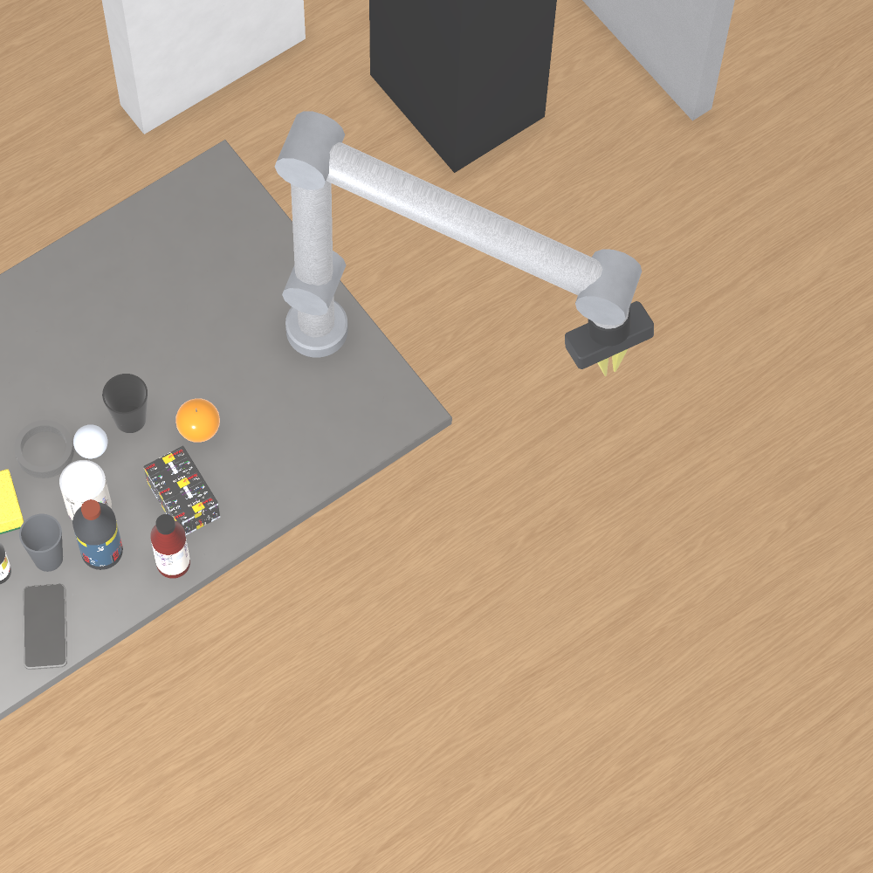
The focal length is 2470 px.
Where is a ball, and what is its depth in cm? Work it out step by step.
Position in the image: (90, 441)
Endpoints: (73, 441), (106, 441)
Size in the image = 106 - 73 = 33 px
True size ≈ 5.4 cm
Distance from the camera = focal length × true size / size in the image = 2470 × 5.4 / 33 = 404.2 cm
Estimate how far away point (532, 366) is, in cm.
518.4
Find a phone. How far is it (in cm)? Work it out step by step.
Position in the image: (44, 626)
Endpoints: (44, 585), (45, 668)
Size in the image = √((45 - 44)² + (668 - 585)²) = 83 px
True size ≈ 14.1 cm
Distance from the camera = focal length × true size / size in the image = 2470 × 14.1 / 83 = 419.6 cm
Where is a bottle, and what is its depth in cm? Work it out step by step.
Position in the image: (98, 535)
Endpoints: (77, 540), (118, 528)
Size in the image = √((118 - 77)² + (540 - 528)²) = 43 px
True size ≈ 6.8 cm
Distance from the camera = focal length × true size / size in the image = 2470 × 6.8 / 43 = 390.6 cm
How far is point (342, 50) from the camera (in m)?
5.52
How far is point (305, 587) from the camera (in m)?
4.96
